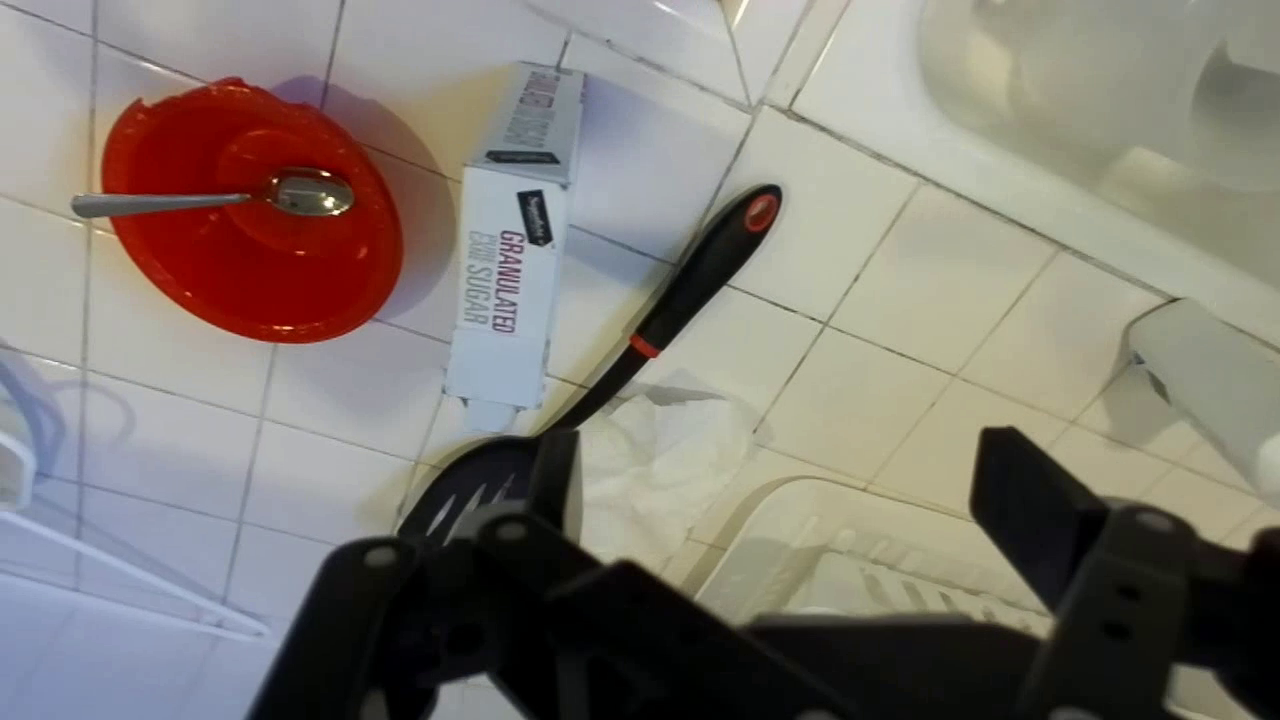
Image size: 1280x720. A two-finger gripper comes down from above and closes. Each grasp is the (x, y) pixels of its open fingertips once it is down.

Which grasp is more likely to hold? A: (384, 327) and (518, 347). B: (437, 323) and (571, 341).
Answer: B

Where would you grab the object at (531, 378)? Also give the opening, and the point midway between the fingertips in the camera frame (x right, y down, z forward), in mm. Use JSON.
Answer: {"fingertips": [[440, 264], [585, 288]], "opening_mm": 60, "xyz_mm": [-54, -37, 304]}

